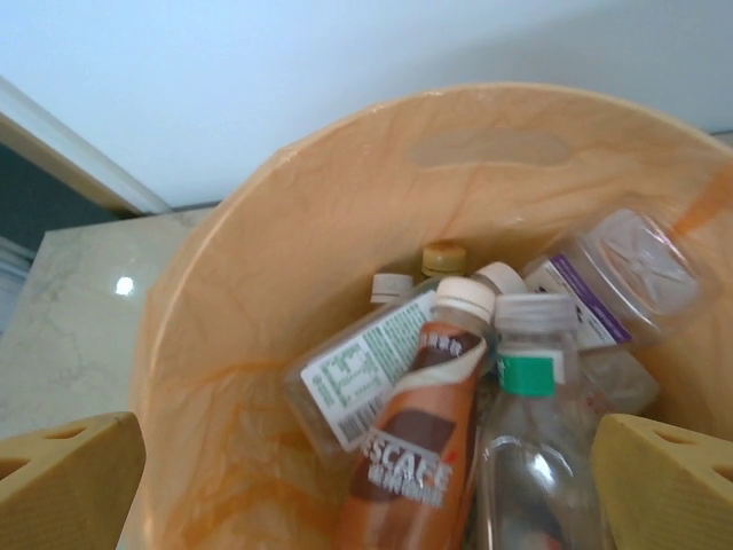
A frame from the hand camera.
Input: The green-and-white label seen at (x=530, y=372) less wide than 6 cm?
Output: Yes
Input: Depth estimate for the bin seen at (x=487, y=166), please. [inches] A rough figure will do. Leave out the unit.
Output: 10
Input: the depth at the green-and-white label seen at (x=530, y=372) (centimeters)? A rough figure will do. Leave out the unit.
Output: 22
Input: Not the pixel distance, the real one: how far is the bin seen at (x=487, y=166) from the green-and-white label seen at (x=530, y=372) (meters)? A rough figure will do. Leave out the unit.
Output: 0.12
